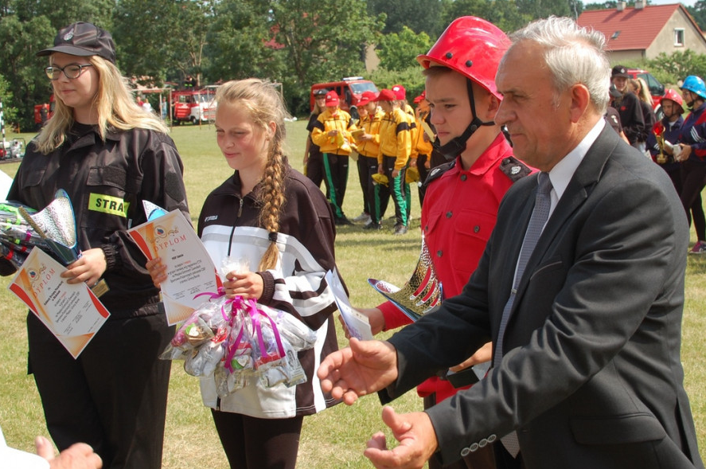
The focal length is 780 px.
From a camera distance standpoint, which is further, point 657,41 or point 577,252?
point 657,41

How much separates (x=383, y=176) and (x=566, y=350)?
33.7 ft

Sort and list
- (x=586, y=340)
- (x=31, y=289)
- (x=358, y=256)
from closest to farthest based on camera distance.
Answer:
(x=586, y=340)
(x=31, y=289)
(x=358, y=256)

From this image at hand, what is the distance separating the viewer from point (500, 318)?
6.70 feet

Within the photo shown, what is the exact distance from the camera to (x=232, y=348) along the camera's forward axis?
2.75 metres

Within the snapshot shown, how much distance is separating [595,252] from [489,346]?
2.40ft

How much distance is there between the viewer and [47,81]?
4870 centimetres

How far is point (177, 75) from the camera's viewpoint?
66069 millimetres

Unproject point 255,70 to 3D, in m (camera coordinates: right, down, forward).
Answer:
(-6.79, -11.37, 54.29)

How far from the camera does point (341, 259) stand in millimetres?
10207

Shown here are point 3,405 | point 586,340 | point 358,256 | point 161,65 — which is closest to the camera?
point 586,340

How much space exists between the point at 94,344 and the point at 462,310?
175cm

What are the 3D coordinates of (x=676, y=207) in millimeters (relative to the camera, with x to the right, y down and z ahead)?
(757, -63, 1798)

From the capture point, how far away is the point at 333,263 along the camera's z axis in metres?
3.07

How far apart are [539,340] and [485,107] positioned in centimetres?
116

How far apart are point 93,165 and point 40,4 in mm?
57279

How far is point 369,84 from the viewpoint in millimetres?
34226

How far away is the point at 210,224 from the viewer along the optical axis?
10.5ft

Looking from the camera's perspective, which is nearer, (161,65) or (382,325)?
(382,325)

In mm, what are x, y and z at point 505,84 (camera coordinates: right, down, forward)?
(385, -381, 1966)

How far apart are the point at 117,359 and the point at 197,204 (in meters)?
11.9

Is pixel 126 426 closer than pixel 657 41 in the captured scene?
Yes

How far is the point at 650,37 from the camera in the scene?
61378 mm
